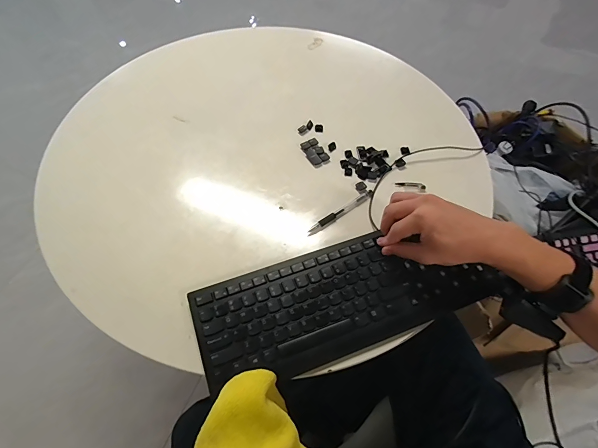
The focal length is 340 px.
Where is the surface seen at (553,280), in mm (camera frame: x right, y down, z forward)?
(295, 65, 390)

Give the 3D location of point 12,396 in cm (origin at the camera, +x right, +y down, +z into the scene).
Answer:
(-86.5, 52.2, 101.6)

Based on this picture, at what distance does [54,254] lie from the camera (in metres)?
0.488

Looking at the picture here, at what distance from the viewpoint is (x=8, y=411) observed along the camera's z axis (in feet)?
3.239

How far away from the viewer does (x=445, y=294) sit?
1.546 feet

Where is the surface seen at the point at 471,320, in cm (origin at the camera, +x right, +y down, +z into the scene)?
(38.1, 21.3, 74.2)

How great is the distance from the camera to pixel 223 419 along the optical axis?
0.315 meters

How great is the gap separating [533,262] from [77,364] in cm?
134.1

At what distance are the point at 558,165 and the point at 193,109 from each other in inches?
37.58

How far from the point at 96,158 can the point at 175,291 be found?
12.56 inches

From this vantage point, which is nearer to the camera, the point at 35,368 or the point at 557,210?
the point at 557,210

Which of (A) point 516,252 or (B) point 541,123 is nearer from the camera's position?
(A) point 516,252

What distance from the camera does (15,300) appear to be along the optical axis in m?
1.154

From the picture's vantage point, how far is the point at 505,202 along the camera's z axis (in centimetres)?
72.5

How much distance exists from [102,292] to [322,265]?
0.303m

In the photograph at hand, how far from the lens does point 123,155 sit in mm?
609

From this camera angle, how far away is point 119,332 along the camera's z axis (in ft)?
1.403

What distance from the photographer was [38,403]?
40.74 inches

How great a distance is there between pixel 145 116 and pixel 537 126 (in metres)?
1.068

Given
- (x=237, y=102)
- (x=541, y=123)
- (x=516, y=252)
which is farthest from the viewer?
(x=541, y=123)

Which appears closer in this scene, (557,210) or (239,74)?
(239,74)

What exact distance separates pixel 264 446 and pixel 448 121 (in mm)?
637

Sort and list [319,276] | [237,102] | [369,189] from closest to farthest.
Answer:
[319,276], [369,189], [237,102]
